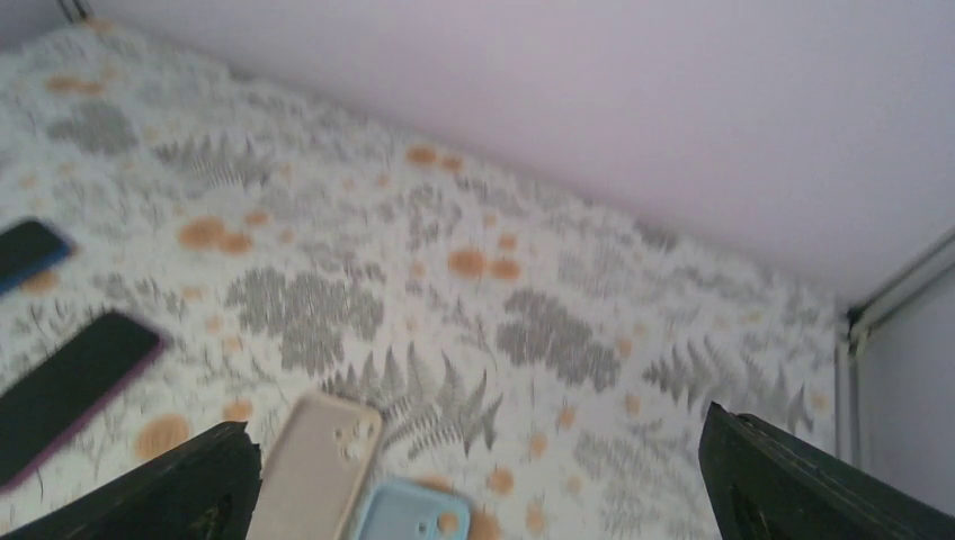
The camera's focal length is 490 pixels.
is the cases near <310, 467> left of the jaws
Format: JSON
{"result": true}
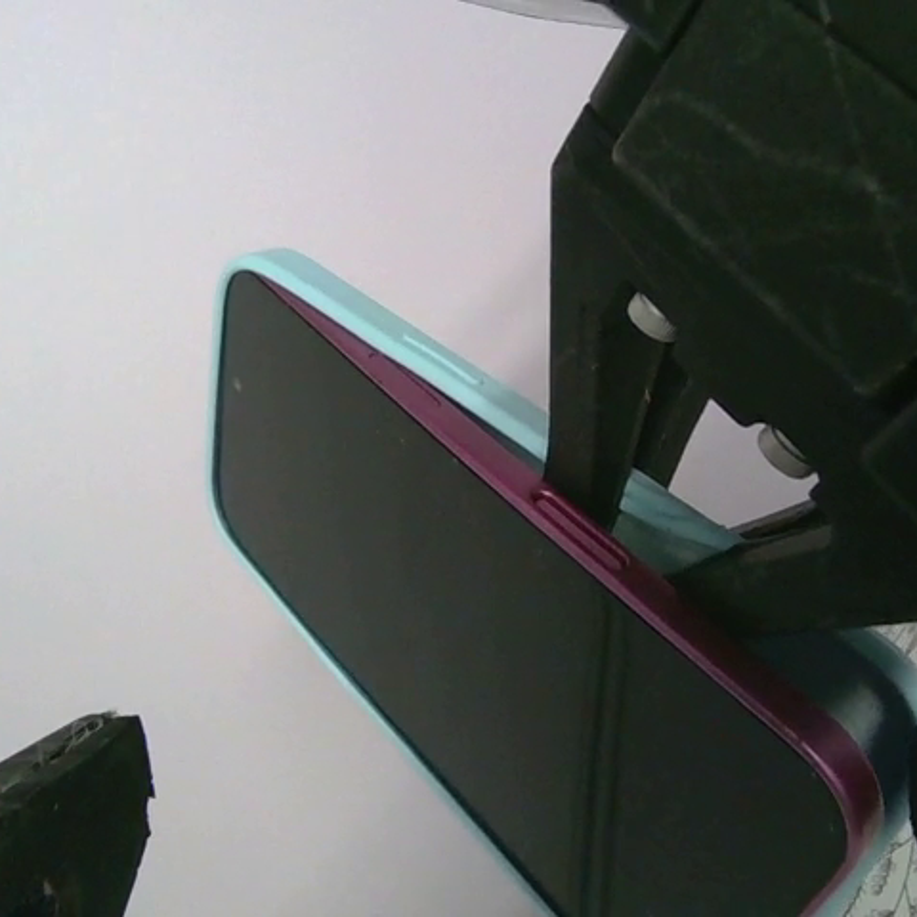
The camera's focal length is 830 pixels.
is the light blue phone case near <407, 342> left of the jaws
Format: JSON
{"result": true}
